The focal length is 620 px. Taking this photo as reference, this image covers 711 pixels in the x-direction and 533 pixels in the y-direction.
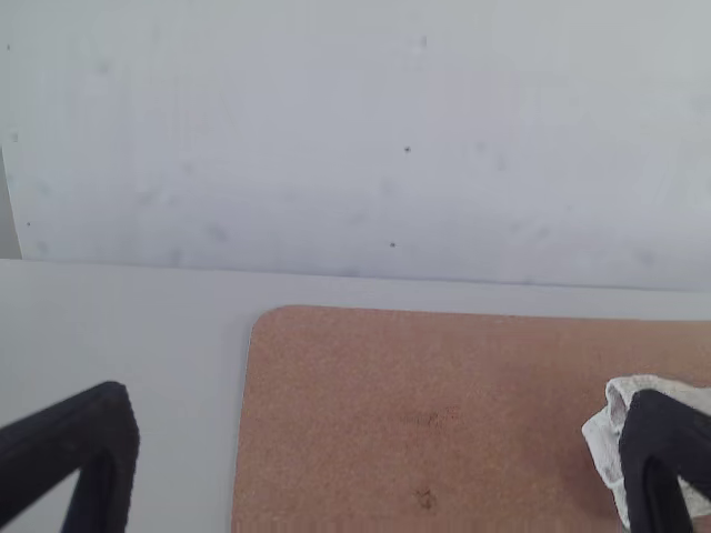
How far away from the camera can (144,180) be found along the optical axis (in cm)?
75.0

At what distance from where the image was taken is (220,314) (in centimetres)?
48.3

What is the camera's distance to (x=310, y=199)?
79.5 centimetres

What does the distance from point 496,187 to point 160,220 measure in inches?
18.07

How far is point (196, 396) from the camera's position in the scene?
0.410 metres

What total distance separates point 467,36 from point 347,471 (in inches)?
20.68

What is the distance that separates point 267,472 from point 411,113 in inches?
19.77

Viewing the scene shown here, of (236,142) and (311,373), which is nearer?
(311,373)

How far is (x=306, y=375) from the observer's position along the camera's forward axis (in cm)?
44.0

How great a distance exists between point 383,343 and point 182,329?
160 millimetres

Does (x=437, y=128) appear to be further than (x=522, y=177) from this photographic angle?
No

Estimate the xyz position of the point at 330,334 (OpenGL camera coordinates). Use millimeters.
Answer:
(-41, -45, -480)

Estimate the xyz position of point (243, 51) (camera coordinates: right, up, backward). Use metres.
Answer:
(-0.164, 0.267, -0.663)

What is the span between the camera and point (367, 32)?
0.665 m

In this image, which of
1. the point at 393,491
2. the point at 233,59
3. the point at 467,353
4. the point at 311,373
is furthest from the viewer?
the point at 233,59

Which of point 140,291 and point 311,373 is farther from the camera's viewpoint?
point 140,291

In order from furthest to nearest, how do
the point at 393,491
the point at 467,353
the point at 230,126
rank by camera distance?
the point at 230,126, the point at 467,353, the point at 393,491

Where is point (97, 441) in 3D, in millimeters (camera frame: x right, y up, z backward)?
(-43, -24, -79)

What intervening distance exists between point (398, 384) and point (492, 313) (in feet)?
0.420

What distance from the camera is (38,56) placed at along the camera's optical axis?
24.28 inches

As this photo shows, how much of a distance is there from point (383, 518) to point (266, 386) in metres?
0.133

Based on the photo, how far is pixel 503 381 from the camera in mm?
458

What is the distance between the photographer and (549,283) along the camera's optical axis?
0.918 metres
